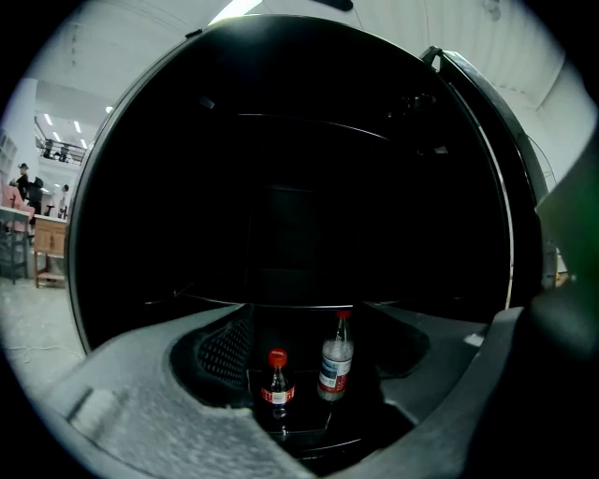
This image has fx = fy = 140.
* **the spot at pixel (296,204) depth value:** 404 millimeters
